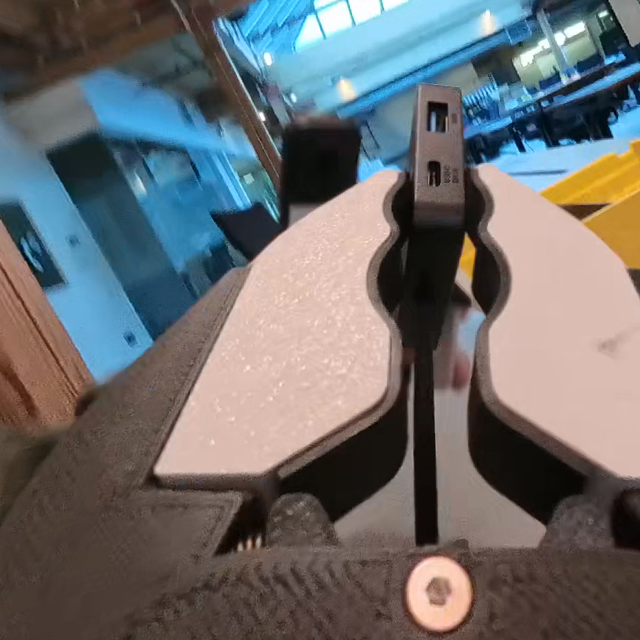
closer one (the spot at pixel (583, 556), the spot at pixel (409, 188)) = spot at pixel (583, 556)
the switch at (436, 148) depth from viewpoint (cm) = 12.5
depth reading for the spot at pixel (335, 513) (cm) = 8.1
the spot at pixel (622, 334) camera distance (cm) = 7.6
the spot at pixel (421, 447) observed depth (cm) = 14.2
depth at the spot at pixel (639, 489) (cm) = 6.2
